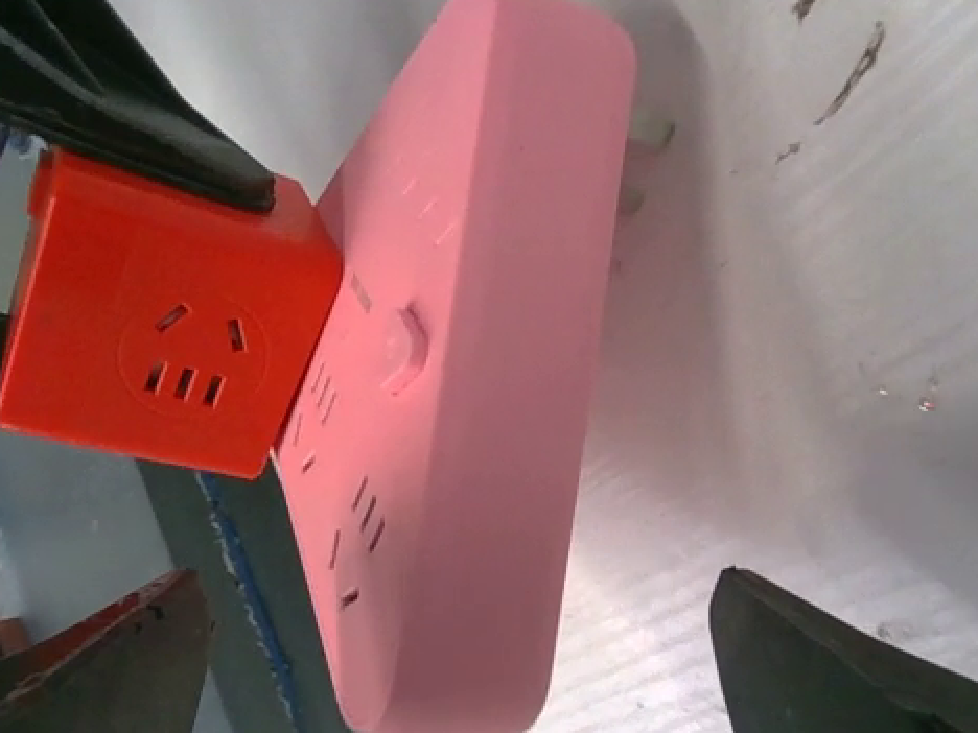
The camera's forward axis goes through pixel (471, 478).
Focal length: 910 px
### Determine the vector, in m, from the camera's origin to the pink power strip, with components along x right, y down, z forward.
(-0.006, -0.008, 0.143)

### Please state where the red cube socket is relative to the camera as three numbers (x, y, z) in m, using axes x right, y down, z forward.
(-0.059, -0.039, 0.182)

